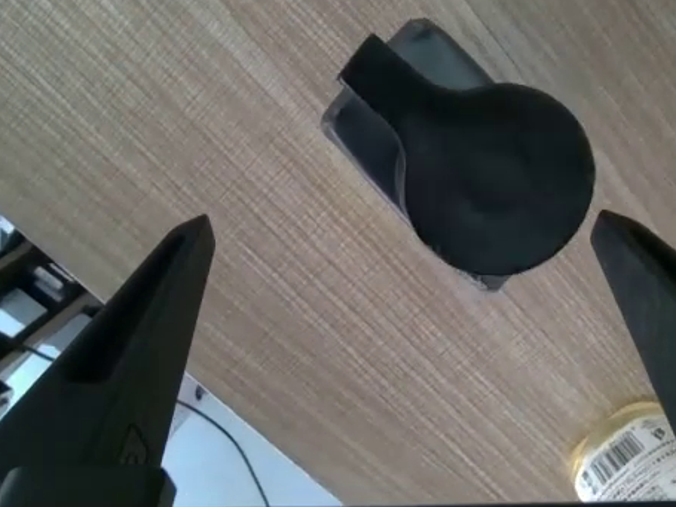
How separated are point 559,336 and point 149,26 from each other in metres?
0.225

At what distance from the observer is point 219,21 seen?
0.200 metres

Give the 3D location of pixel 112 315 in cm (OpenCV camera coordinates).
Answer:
(-4.0, 1.1, 8.8)

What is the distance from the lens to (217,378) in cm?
23.9

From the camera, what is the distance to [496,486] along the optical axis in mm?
247

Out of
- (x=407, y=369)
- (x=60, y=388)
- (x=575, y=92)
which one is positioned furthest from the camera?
(x=407, y=369)

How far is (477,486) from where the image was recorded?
24.7 centimetres

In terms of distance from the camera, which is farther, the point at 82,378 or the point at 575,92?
the point at 575,92

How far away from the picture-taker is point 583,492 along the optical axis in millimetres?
222

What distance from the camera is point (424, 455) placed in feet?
0.801

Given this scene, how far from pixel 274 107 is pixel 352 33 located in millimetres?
44

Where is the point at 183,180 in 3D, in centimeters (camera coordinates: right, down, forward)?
(-6.7, -3.2, 21.6)

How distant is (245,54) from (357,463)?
20.0 cm

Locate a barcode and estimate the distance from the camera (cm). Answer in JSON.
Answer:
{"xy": [626, 454], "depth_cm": 21.1}

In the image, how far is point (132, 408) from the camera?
0.079 metres

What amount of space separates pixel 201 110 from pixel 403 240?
103 mm

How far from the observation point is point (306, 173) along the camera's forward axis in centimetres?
21.2
